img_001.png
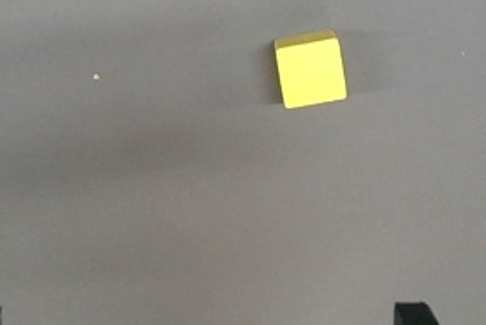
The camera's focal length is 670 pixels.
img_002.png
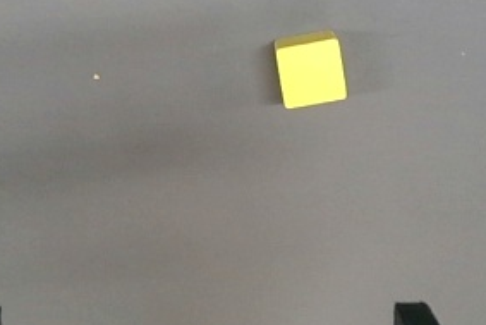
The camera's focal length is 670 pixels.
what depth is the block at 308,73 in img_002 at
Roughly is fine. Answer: 541 mm
